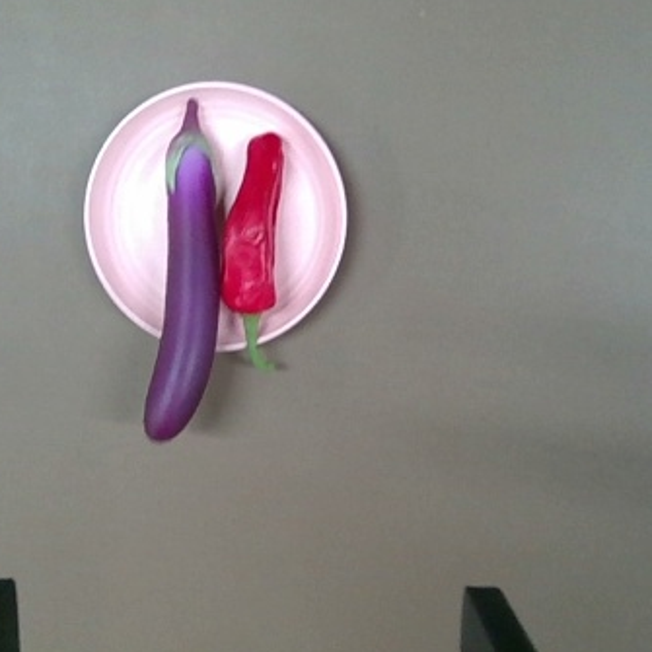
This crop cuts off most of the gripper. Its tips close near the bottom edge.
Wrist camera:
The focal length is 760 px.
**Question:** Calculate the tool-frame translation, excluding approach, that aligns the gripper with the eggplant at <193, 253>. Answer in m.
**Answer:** 0.058 meters left; 0.094 meters up

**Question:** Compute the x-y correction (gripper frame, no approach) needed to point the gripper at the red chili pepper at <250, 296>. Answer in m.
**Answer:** 0.018 meters left; 0.063 meters up

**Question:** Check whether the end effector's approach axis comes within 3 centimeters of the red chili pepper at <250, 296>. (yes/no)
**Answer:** no

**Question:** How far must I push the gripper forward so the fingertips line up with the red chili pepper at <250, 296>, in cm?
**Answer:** 38.9 centimeters

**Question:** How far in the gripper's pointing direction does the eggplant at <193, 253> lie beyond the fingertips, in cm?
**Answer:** 38.5 centimeters

